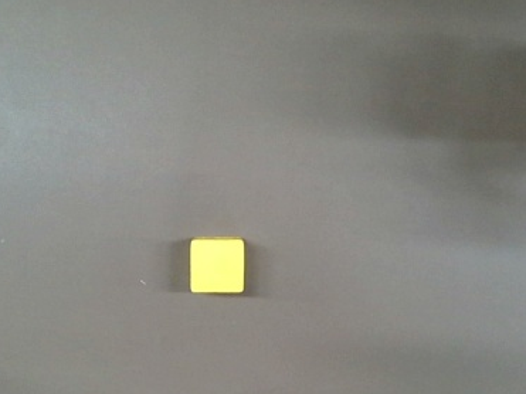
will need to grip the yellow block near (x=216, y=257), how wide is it About 5.0 centimeters.
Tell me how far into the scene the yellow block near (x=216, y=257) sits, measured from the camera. About 51.2 centimeters.
